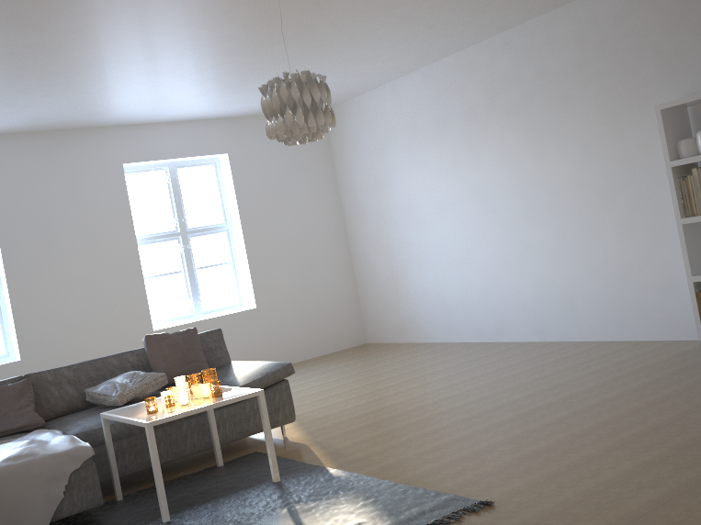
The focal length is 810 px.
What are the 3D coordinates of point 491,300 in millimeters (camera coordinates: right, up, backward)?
(1355, -364, -7899)

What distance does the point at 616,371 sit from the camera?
5.68m

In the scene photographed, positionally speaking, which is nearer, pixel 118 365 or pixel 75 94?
pixel 118 365

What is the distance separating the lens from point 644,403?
470cm

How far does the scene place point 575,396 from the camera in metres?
5.16

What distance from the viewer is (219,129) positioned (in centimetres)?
876

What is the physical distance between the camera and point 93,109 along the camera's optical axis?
7150 millimetres

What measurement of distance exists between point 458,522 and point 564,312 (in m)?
4.18

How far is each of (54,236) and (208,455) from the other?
11.0 ft

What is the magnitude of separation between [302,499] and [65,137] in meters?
5.15

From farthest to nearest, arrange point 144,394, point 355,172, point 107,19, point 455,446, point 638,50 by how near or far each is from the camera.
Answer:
point 355,172
point 638,50
point 144,394
point 107,19
point 455,446

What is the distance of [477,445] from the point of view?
443cm

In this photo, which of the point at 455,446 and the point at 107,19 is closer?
the point at 455,446

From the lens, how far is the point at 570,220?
6996 millimetres

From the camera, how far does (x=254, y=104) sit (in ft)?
27.4

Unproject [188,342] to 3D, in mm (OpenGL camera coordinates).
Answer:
(-1147, -570, -5746)

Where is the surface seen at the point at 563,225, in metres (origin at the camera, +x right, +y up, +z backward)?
(1.82, 0.32, -7.07)

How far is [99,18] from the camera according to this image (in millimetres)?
4777

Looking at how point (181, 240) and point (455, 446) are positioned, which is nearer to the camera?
point (455, 446)

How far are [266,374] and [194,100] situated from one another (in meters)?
3.32

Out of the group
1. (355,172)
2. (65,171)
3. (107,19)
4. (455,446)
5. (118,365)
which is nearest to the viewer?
(455,446)

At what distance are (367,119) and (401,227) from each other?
1.26 m

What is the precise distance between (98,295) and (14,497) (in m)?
4.10
